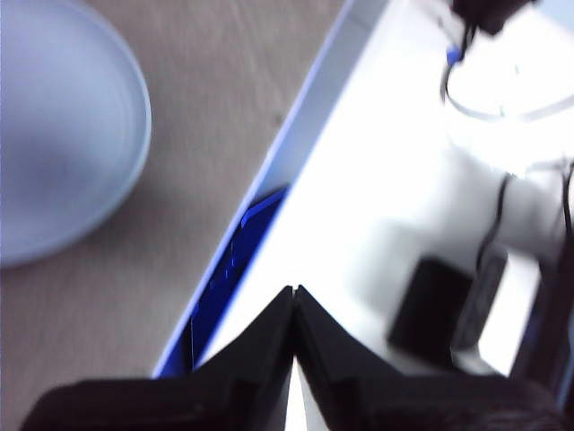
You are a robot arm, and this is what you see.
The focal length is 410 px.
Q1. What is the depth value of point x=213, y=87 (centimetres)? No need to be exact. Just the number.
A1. 32

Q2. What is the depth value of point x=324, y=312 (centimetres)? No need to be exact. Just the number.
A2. 11

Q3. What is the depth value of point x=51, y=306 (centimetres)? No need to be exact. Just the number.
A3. 27

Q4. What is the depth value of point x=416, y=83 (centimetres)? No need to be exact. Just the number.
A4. 38

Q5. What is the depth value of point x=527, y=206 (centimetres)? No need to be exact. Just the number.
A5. 40

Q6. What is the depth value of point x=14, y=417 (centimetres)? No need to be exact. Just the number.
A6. 26

